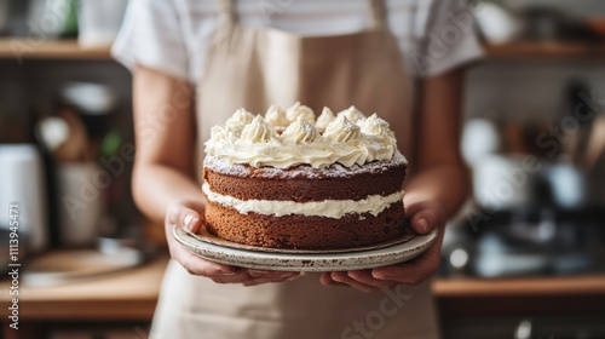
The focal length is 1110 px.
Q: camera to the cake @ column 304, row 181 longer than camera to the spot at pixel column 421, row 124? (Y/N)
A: N
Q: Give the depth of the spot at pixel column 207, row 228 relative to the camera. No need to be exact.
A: 118 cm
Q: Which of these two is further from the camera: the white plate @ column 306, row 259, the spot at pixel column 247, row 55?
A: the spot at pixel column 247, row 55
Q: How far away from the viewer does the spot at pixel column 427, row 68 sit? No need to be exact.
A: 144 cm
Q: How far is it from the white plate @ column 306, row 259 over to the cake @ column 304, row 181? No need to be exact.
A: 12 cm
